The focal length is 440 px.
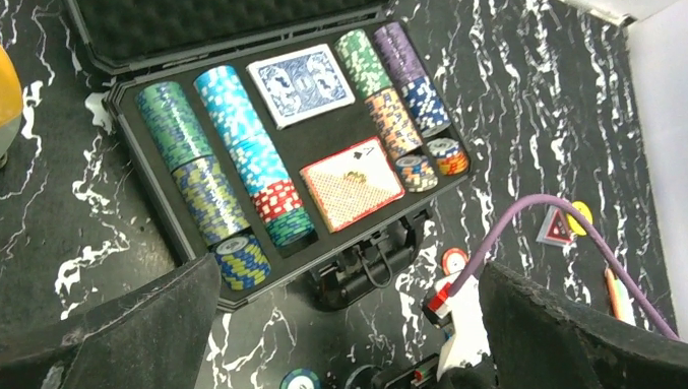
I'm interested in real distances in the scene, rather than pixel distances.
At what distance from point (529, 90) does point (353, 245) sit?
0.413 metres

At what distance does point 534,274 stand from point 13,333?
0.564 metres

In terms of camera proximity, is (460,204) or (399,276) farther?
(460,204)

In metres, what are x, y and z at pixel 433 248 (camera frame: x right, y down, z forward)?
(0.107, 0.064, 0.518)

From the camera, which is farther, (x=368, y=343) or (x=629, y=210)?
(x=629, y=210)

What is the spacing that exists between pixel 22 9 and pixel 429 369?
0.457 meters

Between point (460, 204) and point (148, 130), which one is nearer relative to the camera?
point (148, 130)

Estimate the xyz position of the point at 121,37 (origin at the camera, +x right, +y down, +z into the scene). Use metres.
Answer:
(-0.182, -0.129, 0.367)

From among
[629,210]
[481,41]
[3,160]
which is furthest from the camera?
[629,210]

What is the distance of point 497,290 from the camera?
12.6cm

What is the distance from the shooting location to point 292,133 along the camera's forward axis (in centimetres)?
41.5

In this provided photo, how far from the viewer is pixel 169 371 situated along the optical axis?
108 millimetres

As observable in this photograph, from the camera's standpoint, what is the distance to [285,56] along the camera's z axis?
42.6 cm

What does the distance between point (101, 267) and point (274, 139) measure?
0.183 meters

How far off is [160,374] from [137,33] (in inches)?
13.70

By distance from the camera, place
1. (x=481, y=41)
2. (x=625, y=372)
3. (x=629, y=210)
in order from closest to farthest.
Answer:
1. (x=625, y=372)
2. (x=481, y=41)
3. (x=629, y=210)

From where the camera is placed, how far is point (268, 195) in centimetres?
37.6

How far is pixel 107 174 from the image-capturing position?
0.387 meters

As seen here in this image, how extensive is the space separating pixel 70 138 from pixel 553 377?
412 millimetres

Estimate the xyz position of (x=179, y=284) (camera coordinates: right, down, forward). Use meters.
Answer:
(-0.043, 0.024, 0.115)

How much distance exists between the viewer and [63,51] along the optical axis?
1.300 feet

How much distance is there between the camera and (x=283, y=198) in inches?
14.86

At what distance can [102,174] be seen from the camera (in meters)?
0.385
